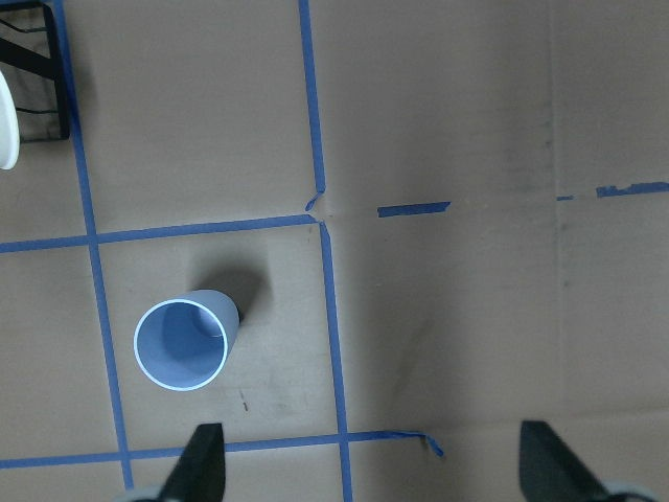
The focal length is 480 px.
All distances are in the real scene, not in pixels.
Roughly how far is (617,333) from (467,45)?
33.5 centimetres

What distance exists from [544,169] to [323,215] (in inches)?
8.96

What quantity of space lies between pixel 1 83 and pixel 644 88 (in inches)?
22.57

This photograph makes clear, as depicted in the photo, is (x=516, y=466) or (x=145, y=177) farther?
(x=516, y=466)

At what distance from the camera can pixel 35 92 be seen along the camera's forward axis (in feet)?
1.565

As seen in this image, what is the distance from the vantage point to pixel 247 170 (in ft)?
1.609

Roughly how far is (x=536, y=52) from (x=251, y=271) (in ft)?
1.178

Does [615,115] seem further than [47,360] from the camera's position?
No

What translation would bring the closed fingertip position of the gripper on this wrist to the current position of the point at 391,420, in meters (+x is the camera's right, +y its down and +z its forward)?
(0.045, 0.126, 0.362)

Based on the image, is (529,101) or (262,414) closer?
(529,101)

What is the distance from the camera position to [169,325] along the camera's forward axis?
46.6 cm

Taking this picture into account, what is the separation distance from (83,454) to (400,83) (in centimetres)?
52.1

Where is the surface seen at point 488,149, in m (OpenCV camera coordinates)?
(0.150, -0.102, 0.486)

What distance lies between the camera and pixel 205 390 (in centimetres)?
52.1

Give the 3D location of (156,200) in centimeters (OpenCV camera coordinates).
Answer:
(-18.7, -5.1, 49.5)

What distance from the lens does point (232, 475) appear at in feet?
1.744

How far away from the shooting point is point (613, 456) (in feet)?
1.723

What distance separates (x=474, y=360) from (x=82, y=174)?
0.450 meters

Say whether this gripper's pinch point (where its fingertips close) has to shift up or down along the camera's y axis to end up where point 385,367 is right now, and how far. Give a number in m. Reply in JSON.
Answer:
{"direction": "down", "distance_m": 0.066}

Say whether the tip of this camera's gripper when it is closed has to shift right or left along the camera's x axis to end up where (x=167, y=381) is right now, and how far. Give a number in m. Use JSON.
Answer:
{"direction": "left", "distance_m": 0.161}

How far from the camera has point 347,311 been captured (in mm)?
508

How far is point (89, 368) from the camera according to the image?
518 mm

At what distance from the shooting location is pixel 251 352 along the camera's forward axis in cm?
51.5

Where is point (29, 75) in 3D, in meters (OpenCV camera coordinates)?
(-0.305, -0.172, 0.475)

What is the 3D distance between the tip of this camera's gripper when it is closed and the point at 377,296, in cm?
34.7
